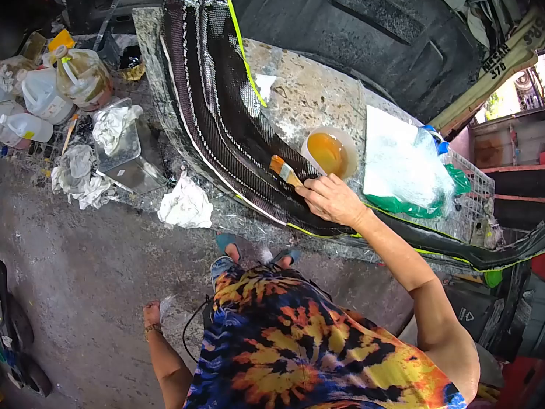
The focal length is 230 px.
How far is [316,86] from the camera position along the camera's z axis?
731mm

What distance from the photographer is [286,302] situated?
1.280ft

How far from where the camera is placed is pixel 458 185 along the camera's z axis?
2.659 feet

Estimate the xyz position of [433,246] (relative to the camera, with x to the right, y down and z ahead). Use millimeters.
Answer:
(677, 179, 760)

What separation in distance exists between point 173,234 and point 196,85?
118.6 centimetres

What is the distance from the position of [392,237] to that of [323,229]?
0.759 ft

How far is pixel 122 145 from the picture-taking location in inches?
14.84

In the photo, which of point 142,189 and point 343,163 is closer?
point 142,189

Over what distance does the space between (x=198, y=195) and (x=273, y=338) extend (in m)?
0.44

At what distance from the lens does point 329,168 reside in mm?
708

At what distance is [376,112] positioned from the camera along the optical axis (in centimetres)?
77.5

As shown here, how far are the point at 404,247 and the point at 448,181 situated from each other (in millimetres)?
695

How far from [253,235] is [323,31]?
133.7 centimetres

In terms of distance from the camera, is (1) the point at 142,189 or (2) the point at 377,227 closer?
(2) the point at 377,227

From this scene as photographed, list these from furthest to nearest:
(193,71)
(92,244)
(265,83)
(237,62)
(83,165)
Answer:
1. (92,244)
2. (265,83)
3. (83,165)
4. (237,62)
5. (193,71)

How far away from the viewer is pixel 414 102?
1.42m

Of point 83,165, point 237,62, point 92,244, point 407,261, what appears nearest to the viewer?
point 237,62

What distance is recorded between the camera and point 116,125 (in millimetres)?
358

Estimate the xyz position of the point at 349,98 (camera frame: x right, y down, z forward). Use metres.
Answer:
(0.298, -0.399, 0.758)

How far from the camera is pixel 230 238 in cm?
133.8

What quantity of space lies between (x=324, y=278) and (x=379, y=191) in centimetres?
100.2

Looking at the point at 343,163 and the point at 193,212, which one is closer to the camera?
the point at 193,212

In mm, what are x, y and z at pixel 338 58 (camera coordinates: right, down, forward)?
(463, -996, 1273)
